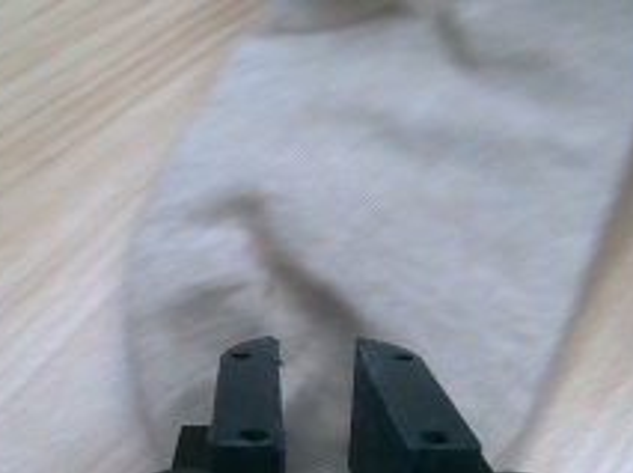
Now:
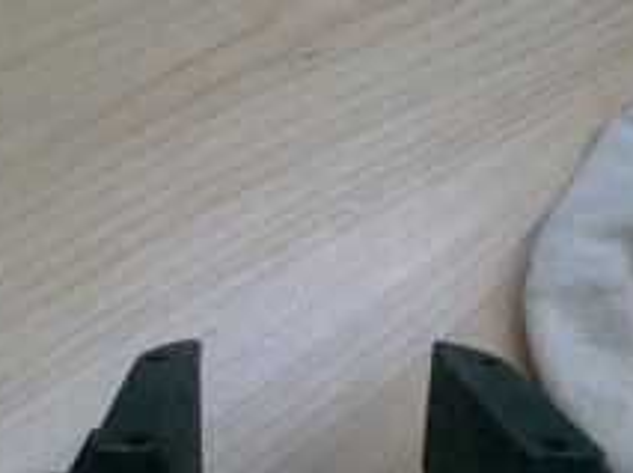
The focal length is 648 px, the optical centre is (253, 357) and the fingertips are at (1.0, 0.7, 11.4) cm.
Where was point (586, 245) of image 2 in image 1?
[192, 237]
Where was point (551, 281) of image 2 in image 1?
[150, 299]
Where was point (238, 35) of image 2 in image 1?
out of view
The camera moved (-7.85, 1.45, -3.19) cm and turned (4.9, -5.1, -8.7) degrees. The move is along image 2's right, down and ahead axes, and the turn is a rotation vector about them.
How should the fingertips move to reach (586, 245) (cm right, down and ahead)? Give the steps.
Match in image 1: (192, 237)
Lens distortion: small
With the camera's turn undone = (192, 237) rotated by (-4.9, 5.1, 8.7) degrees = (264, 290)
Parallax in x = 264 - 586 = -322 px
Pixels from centre = 264 - 253 = 11 px
Depth = (focal length × move right - pixels from centre × move ahead) / parallax = (648 × (-7.85) - 11 × (-3.19)) / (-322) = (-5086.8 - (-35.09)) / (-322) = -5051.71 / (-322) = 15.7 cm
Right of the camera = (x - centre x) × depth / focal length = (586 - 253) × 15.7 / 648 = 8.1 cm
Down from the camera = (y - centre y) × depth / focal length = (245 - 357) × 15.7 / 648 = -2.7 cm
Offset = (right, down, depth) - fingertips = (8.1, -2.7, 15.7) - (1.0, 0.7, 11.4) = (7.1, -3.4, 4.3) cm
Between the fingers? no
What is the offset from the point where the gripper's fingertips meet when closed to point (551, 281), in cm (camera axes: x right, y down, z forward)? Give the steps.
Match in image 1: (150, 299)
Lens distortion: small
With the camera's turn undone = (150, 299) rotated by (-4.9, 5.1, 8.7) degrees = (214, 344)
Parallax in x = 214 - 551 = -337 px
Pixels from centre = 214 - 253 = -39 px
Depth = (focal length × move right - pixels from centre × move ahead) / parallax = (648 × (-7.85) - (-39) × (-3.19)) / (-337) = (-5086.8 - 124.41) / (-337) = -5211.21 / (-337) = 15.5 cm
Right of the camera = (x - centre x) × depth / focal length = (551 - 253) × 15.5 / 648 = 7.1 cm
Down from the camera = (y - centre y) × depth / focal length = (281 - 357) × 15.5 / 648 = -1.8 cm
Offset = (right, down, depth) - fingertips = (7.1, -1.8, 15.5) - (1.0, 0.7, 11.4) = (6.1, -2.5, 4.1) cm
Between the fingers? no
